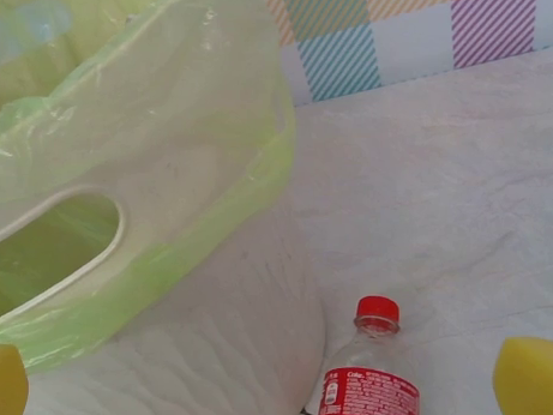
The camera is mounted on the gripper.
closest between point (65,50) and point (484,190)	point (65,50)
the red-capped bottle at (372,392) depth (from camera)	29.0 cm
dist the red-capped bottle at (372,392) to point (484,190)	23.5 cm
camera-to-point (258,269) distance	24.7 cm
